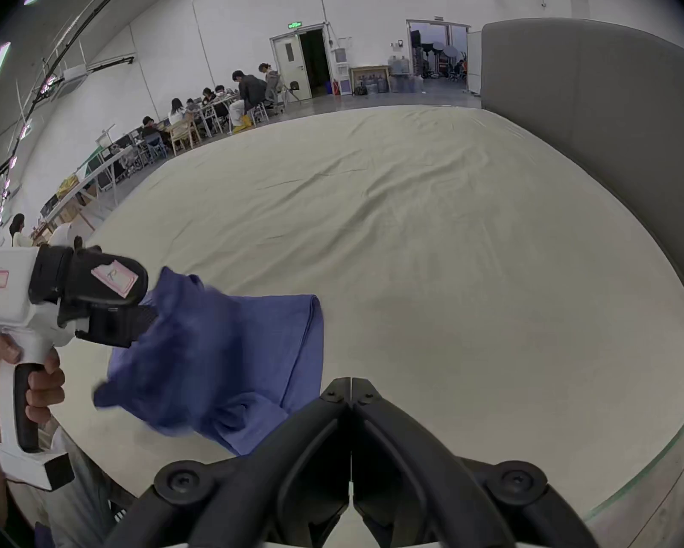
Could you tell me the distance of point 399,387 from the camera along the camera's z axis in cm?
19.8

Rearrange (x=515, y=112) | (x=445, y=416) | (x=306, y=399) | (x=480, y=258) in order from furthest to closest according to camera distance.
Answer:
1. (x=515, y=112)
2. (x=480, y=258)
3. (x=306, y=399)
4. (x=445, y=416)

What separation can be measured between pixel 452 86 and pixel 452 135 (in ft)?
25.390

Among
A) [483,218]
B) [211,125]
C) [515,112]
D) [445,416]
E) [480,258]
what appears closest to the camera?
[445,416]

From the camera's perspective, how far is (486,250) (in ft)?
0.952

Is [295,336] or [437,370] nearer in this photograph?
[437,370]

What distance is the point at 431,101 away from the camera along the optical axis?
3.885 m

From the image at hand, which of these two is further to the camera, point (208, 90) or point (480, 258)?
point (208, 90)

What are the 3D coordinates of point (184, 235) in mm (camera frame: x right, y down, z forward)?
(-341, -86, 454)

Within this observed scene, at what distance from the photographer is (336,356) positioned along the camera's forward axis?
0.756 ft

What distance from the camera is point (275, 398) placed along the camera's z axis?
0.684ft

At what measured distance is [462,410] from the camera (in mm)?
172

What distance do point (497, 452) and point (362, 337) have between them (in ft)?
0.561

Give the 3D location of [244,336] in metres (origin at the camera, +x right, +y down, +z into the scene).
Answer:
(-0.110, 0.070, 0.255)

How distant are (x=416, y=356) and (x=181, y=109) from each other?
5.935 m

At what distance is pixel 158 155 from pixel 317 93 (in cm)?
461.9

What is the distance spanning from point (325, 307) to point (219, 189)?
51.6cm

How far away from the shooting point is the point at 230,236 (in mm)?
408

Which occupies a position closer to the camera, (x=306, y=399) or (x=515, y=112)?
(x=306, y=399)

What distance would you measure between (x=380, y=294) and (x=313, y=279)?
3.41 inches

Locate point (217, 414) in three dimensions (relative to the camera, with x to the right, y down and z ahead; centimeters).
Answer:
(-12.0, 13.3, 18.7)

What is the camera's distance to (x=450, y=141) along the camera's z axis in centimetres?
57.9

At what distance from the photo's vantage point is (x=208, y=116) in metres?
4.046
